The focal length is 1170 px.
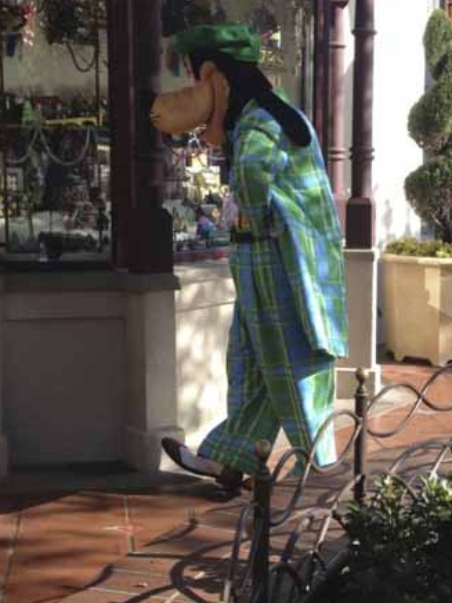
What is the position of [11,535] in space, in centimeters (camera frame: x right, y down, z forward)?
(-86, 94, 469)

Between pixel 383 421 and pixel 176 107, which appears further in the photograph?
pixel 383 421

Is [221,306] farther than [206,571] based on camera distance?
Yes

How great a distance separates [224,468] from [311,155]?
1412 mm

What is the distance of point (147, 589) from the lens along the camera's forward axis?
12.4 feet

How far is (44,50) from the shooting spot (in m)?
5.76

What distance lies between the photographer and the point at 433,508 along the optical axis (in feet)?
10.6

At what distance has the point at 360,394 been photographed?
3.75 meters

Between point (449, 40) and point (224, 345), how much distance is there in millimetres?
3342

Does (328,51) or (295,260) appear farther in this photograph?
(328,51)

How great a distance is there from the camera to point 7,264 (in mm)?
5749

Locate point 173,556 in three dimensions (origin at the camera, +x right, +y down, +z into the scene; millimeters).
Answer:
(-185, 898, 4119)

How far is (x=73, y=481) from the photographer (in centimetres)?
542

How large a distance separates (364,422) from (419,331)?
454cm

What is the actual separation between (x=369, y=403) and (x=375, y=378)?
3324mm

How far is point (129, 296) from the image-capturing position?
5.61 metres

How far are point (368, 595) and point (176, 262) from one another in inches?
140

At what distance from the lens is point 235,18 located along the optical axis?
21.2 ft

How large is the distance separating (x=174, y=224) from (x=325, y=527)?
3320 mm

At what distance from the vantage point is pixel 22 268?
5772 mm

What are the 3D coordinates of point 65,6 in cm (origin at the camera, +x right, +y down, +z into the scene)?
(-78, -144, 571)

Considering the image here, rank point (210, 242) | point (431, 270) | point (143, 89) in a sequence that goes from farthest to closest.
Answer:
point (431, 270)
point (210, 242)
point (143, 89)

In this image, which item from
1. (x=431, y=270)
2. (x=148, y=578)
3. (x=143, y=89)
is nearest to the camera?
(x=148, y=578)
